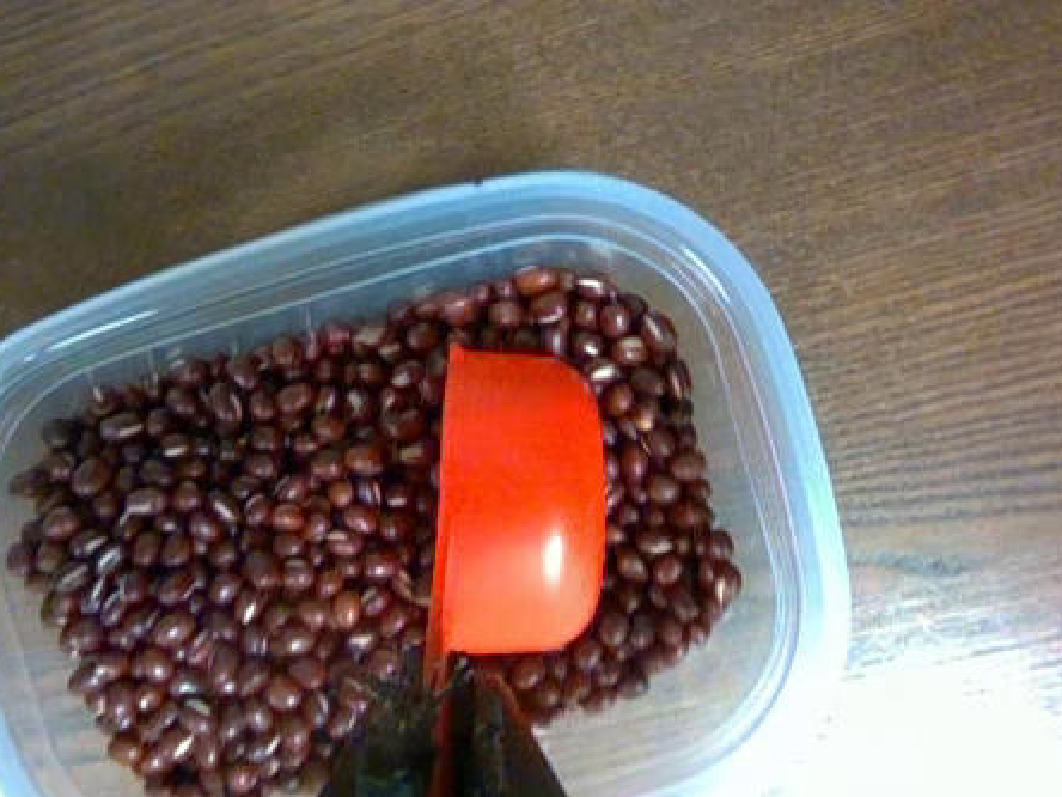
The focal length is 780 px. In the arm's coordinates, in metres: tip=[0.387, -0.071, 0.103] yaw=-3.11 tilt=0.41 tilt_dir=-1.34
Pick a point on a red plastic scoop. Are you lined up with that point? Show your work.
Red plastic scoop: pixel (520, 506)
Going straight down, the gripper lands at: (476, 627)
Gap right in the image ≈ 0.007 m
Gap up in the image ≈ 0.022 m
Image right, in the arm's axes = (cos(yaw), sin(yaw)) = (cos(-3.11), sin(-3.11)) = (-1.000, -0.032)
Image up, in the arm's axes = (-sin(yaw), cos(yaw)) = (0.032, -1.000)
Move = gap right * image right + gap up * image up = 0.007 * (-1.000, -0.032) + 0.022 * (0.032, -1.000) = (-0.006, -0.022) m
New position = tip + move = (0.387, -0.071) + (-0.006, -0.022) = (0.381, -0.093) m
Distance to move = sqrt((-0.006)^2 + (-0.022)^2) = 0.023 m
Lined up (within 0.02 m)? 0.023 >= 0.02, so no
